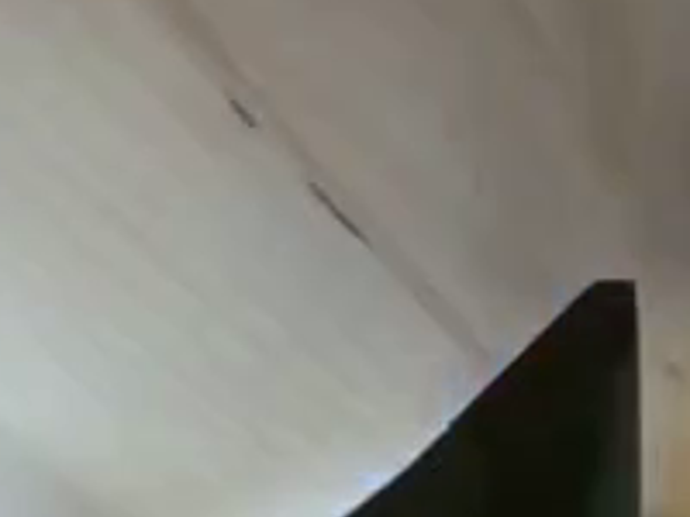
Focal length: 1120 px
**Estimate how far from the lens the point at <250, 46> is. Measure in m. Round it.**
0.09 m.

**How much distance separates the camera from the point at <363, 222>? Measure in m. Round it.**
0.10 m.

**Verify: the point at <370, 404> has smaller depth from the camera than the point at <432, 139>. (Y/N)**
N.

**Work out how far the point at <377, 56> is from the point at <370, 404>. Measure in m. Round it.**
0.04 m.

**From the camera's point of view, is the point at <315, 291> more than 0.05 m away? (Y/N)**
Y.

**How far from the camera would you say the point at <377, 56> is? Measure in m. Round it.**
0.09 m.

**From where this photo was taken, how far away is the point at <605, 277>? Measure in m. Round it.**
0.11 m.

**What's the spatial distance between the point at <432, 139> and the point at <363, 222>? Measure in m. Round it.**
0.01 m.

